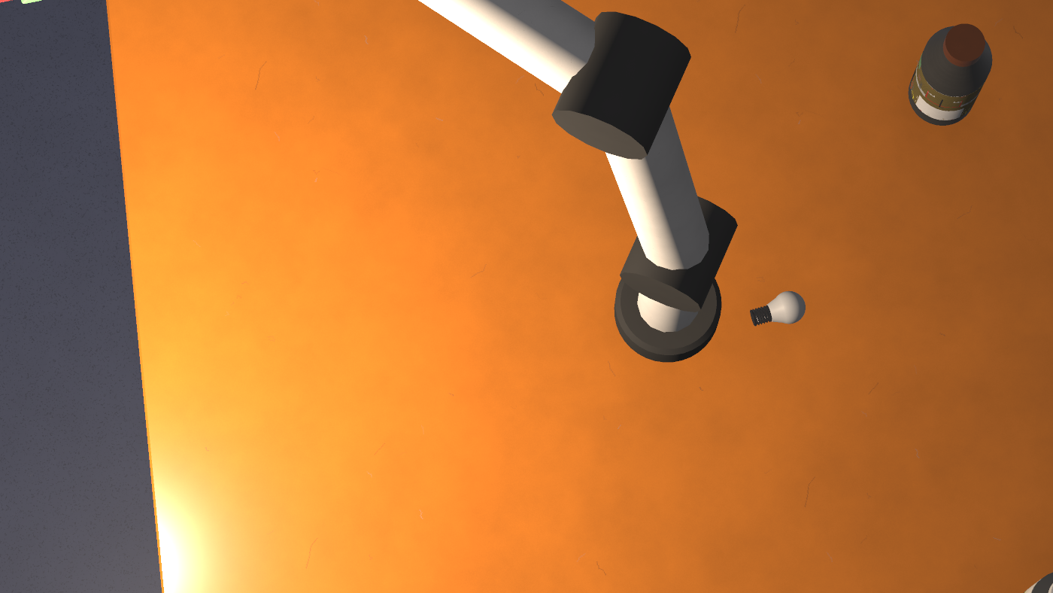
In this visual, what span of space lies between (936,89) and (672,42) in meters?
0.53

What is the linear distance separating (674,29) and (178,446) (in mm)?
515

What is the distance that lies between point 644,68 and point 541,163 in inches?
22.11

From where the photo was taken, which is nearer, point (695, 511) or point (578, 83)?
point (578, 83)

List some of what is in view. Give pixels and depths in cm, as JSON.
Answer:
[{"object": "bulb", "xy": [781, 309], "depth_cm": 220.9}]

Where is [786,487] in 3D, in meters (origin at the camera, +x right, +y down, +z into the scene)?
(0.200, 0.147, 2.201)

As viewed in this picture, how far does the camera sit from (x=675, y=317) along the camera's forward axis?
2144 millimetres

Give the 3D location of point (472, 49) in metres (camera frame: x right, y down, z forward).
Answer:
(-0.043, -0.198, 2.282)

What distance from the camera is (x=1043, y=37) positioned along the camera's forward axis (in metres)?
2.28

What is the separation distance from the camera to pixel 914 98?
7.376 feet

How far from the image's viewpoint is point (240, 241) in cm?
224.7

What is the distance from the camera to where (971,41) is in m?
2.15

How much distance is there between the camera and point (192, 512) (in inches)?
86.54

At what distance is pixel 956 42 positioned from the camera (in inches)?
84.48

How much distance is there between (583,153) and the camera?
2262 mm

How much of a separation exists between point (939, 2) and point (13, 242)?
122.0cm

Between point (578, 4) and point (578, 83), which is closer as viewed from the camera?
point (578, 83)
